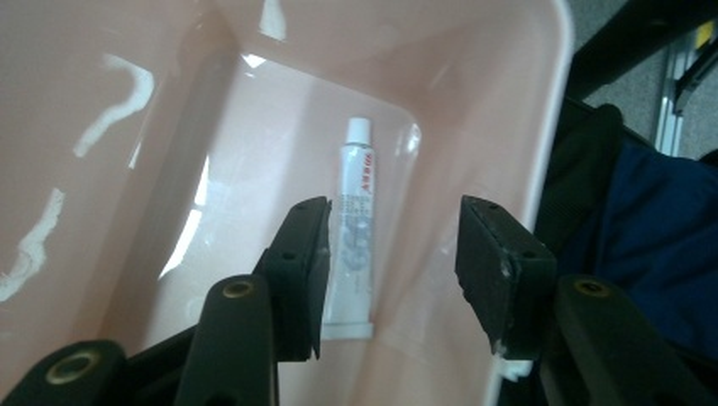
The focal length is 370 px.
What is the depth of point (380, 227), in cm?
23.0
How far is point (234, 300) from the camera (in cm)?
6.4
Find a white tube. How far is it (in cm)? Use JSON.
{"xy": [347, 307], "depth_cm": 20.9}
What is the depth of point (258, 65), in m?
0.223
